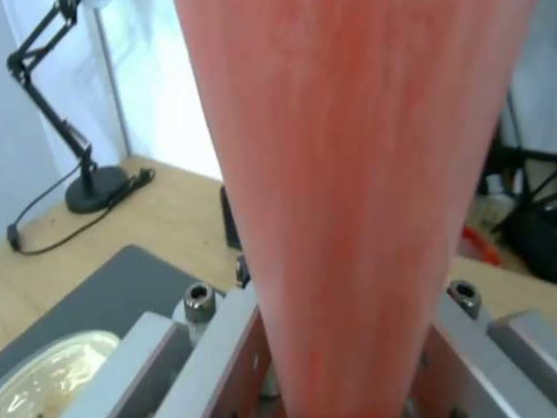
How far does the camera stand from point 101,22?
893 millimetres

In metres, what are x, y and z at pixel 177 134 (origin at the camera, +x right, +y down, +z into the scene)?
(-0.258, -0.143, 0.890)

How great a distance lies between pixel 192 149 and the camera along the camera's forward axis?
0.875 meters

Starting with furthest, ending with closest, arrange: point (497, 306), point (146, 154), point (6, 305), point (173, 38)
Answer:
point (146, 154) > point (173, 38) > point (6, 305) > point (497, 306)

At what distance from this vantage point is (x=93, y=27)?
877 millimetres

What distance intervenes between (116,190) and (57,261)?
0.181 m

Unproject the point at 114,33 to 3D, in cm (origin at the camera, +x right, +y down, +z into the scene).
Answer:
(-42.6, -34.1, 89.2)

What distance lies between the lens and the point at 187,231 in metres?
0.719

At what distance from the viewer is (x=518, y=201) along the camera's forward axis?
6.054 ft

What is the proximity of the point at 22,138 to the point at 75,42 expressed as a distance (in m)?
0.386

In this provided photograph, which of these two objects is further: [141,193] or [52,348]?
[141,193]

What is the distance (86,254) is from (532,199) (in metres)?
2.070

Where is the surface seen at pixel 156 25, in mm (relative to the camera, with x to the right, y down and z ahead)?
(-284, -319, 802)

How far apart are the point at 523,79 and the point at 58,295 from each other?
2.740 m

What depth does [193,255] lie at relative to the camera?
2.182 feet

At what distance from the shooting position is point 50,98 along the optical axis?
1097 mm

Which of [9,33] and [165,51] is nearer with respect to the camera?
[165,51]

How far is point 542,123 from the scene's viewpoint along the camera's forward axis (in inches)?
92.12

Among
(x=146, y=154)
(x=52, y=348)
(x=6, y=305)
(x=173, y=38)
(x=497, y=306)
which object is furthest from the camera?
(x=146, y=154)

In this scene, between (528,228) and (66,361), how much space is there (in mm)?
1832

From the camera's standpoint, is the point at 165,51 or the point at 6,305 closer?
the point at 6,305

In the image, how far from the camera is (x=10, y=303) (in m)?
0.618

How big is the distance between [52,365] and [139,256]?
25.2cm
